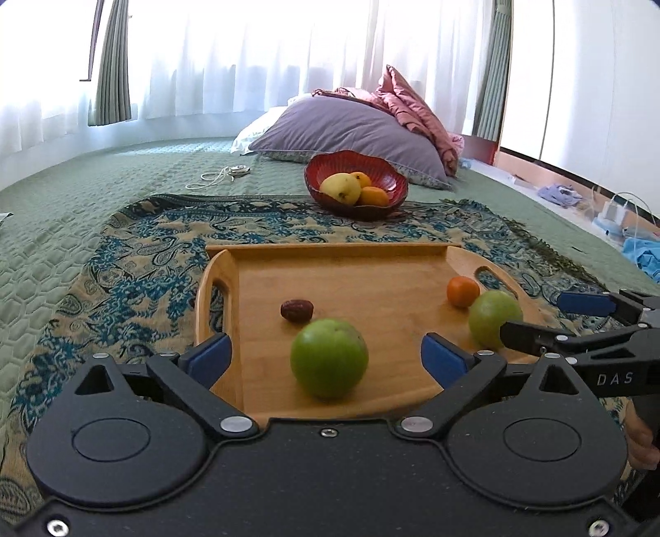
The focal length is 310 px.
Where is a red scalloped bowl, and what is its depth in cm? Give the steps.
Location: (333, 165)
Endpoints: (304, 172), (405, 198)
Span in pixels = √((405 - 304)² + (198 - 172)²) = 104 px
Real span ≈ 21.3 cm
Depth = focal length × real span / span in pixels = 310 × 21.3 / 104 = 63.5 cm
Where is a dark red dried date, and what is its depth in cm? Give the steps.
Location: (296, 310)
Endpoints: (280, 311), (313, 311)
Span in pixels = 313 - 280 = 33 px
Real span ≈ 3.1 cm
Depth = focal length × real span / span in pixels = 310 × 3.1 / 33 = 29.1 cm
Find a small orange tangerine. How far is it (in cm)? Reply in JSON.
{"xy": [463, 291], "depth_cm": 32.4}
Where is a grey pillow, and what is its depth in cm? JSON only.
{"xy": [351, 128], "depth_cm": 96.1}
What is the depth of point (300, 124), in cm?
98.4
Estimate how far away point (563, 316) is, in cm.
33.9
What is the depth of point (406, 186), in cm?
63.0
